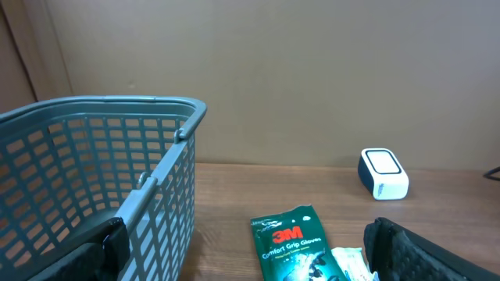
Input: how far forward must the claw go to be level with the crinkled green glove packet at 294,253
(A) 15.2 in (B) 9.6 in
Output: B
Input: Where is the crinkled green glove packet at 294,253 left-right relative to the gripper fingers, and how far?
(A) left: 3.0 in (B) right: 3.0 in
Output: B
